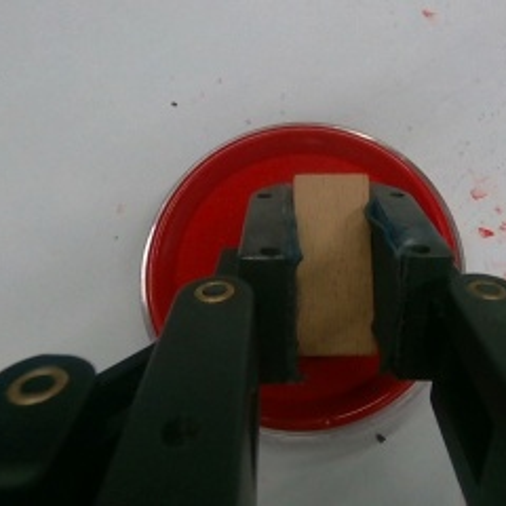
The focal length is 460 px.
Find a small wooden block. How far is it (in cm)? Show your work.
Position in the image: (336, 310)
Edges: (332, 175), (337, 356)
Span in pixels = sqrt((337 - 332)**2 + (356 - 175)**2) = 181 px
Actual span ~ 4.0 cm
Distance = focal length * actual span / span in pixels = 460 * 4.0 / 181 = 10.2 cm
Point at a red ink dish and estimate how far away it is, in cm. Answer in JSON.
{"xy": [344, 391], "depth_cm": 10.8}
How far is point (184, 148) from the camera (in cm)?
13.7
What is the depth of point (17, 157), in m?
0.14
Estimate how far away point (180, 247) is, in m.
0.12
